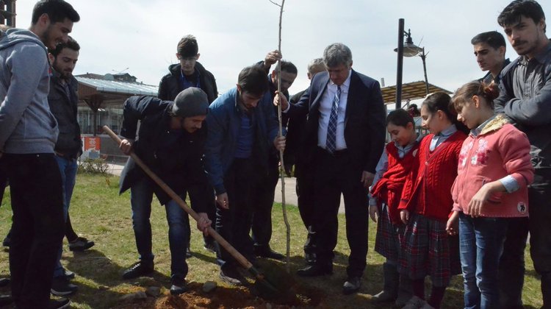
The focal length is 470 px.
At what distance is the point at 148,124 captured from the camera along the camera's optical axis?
3.87m

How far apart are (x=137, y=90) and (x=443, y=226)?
62.2 feet

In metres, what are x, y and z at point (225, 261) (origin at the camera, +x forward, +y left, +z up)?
(4.20, 0.45, -0.95)

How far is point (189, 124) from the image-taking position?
3695 millimetres

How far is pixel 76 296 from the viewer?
376 cm

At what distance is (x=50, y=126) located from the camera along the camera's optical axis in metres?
3.06

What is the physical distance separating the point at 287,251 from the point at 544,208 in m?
2.03

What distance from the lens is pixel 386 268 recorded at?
3.85 meters

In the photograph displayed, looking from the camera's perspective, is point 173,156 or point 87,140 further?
point 87,140

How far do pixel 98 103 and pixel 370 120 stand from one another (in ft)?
62.4

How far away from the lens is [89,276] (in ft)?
14.0

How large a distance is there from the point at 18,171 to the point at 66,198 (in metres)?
1.32

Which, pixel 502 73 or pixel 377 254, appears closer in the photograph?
pixel 502 73

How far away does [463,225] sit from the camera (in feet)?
10.3

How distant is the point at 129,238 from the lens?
18.7 ft

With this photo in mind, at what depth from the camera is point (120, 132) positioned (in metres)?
4.12

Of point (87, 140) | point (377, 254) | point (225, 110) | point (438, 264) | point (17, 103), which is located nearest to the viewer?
point (17, 103)

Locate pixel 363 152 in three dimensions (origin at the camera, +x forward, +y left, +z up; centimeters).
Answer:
(416, -77, 2)

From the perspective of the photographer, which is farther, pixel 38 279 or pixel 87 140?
pixel 87 140

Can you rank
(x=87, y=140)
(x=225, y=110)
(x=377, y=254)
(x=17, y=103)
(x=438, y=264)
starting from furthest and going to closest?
(x=87, y=140) → (x=377, y=254) → (x=225, y=110) → (x=438, y=264) → (x=17, y=103)

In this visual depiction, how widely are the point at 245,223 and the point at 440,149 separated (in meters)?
1.86

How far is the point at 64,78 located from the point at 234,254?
2.11 m

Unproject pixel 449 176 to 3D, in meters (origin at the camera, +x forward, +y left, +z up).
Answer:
(3.36, -1.24, -0.15)
